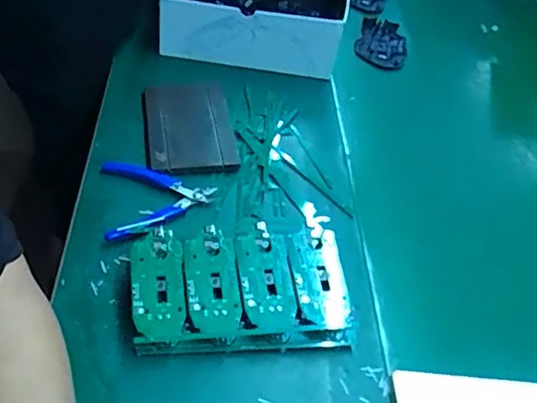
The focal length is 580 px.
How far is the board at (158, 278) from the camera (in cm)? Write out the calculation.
Edges: (155, 228), (159, 342)
Actual size ≈ 9.8 cm
Size in the image = √((159 - 155)² + (342 - 228)²) = 114 px
Depth = focal length × actual size / size in the image = 580 × 9.8 / 114 = 49.9 cm
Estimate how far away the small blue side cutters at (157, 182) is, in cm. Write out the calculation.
Edges: (104, 239), (217, 188)
Actual size ≈ 12.3 cm
Size in the image = √((217 - 104)² + (239 - 188)²) = 124 px
Depth = focal length × actual size / size in the image = 580 × 12.3 / 124 = 57.5 cm
